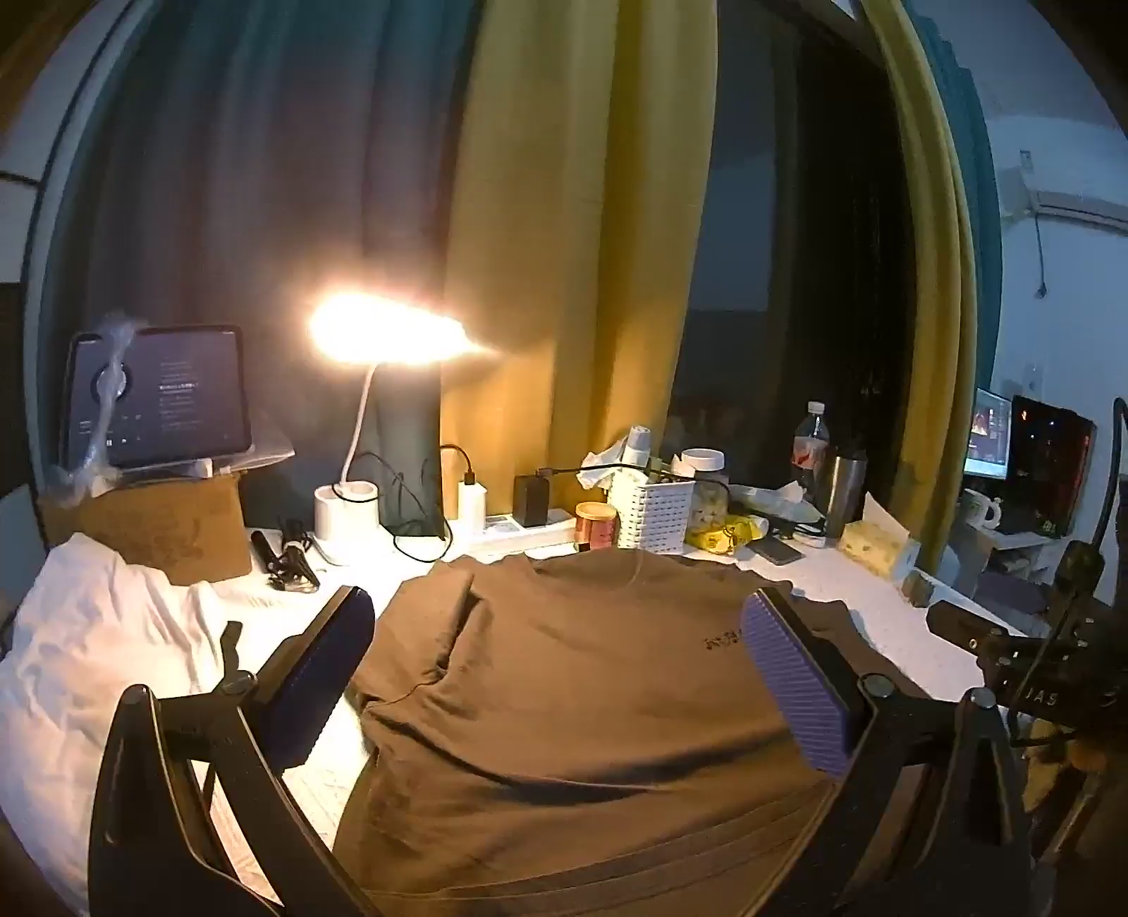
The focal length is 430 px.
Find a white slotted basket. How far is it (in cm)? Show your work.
Pixel: (652, 511)
Edges: (614, 507), (687, 519)
Apparent size = √((687 − 614)² + (519 − 507)²) = 74 px
Physical size ≈ 10.4 cm
Depth = focal length × physical size / apparent size = 430 × 10.4 / 74 = 60.4 cm
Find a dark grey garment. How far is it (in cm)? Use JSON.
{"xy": [577, 730], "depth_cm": 28.3}
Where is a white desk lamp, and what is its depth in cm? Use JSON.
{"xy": [366, 329], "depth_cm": 35.0}
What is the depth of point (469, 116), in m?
0.393
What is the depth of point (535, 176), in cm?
43.0
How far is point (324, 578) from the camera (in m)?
0.425
